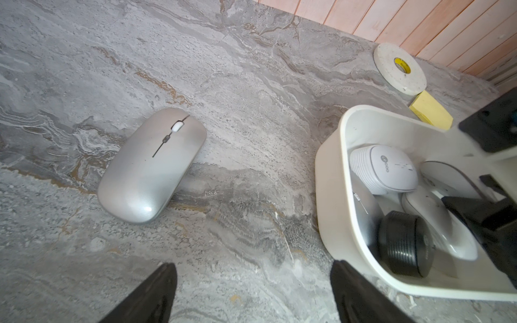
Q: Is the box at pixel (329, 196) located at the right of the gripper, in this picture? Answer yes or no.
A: yes
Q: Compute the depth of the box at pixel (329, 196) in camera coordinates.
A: 17.2cm or so.
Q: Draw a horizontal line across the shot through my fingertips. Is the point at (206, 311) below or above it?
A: In the shot, the point at (206, 311) is below the fingertips.
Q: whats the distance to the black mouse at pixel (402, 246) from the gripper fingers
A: approx 15.5cm
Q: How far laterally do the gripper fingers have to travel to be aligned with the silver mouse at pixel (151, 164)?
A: 8.6cm left or so.
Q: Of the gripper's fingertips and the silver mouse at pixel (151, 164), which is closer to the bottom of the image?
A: The gripper's fingertips are nearer the bottom of the image than the silver mouse at pixel (151, 164).
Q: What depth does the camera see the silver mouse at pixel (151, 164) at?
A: It's roughly 15.2cm from the lens.
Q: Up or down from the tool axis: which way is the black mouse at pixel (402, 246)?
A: You'd move down.
